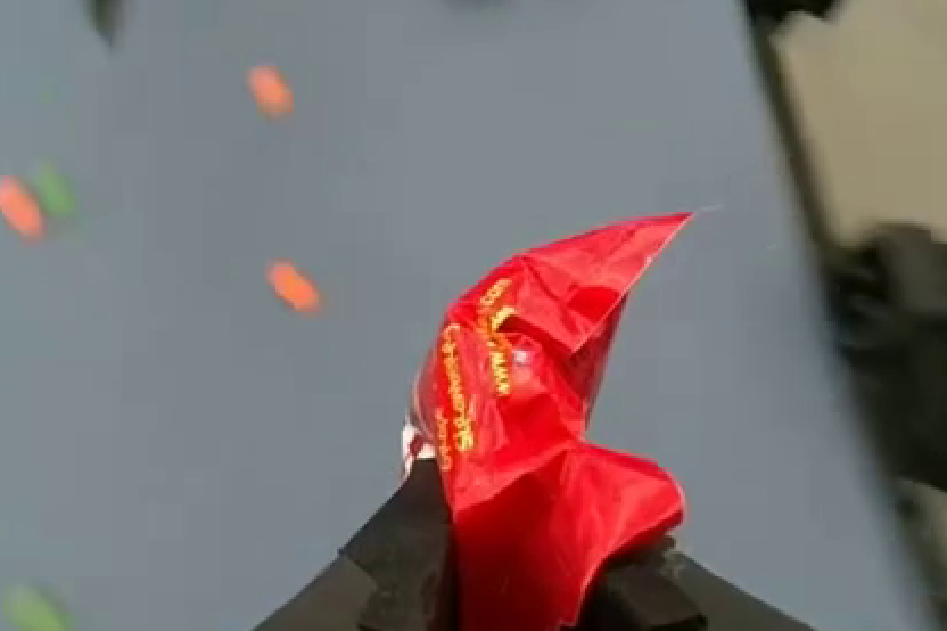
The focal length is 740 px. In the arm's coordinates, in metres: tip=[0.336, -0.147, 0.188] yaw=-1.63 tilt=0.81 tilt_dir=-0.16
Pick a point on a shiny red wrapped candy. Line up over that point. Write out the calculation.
Shiny red wrapped candy: at (529, 449)
Going straight down, the gripper lands at: (477, 502)
Error right in the image ≈ 0.000 m
Error up in the image ≈ -0.003 m
Image right, in the arm's axes = (cos(yaw), sin(yaw)) = (cos(-1.63), sin(-1.63)) = (-0.059, -0.998)
Image up, in the arm's axes = (-sin(yaw), cos(yaw)) = (0.998, -0.059)
Move = error right * image right + error up * image up = 0.000 * (-0.059, -0.998) + (-0.003) * (0.998, -0.059) = (-0.003, 0.000) m
Target = tip + move = (0.336, -0.147) + (-0.003, 0.000) = (0.333, -0.147) m
Length of the move = sqrt((-0.003)^2 + 0.000^2) = 0.003 m
Lined up to begin with (within 0.02 m)? 0.003 < 0.02, so yes
